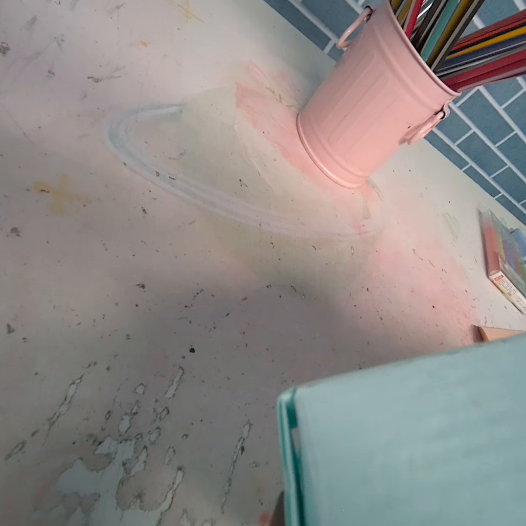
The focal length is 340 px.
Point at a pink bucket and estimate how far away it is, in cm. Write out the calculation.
Pixel: (379, 103)
Endpoints: (303, 143), (418, 53)
Size in the image = sqrt((418 - 303)**2 + (143 - 53)**2) = 146 px
Physical size ~ 11.8 cm
Distance = focal length * physical size / size in the image = 340 * 11.8 / 146 = 27.5 cm
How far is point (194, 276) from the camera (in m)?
0.21
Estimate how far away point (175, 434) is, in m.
0.17
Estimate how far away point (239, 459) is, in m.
0.18
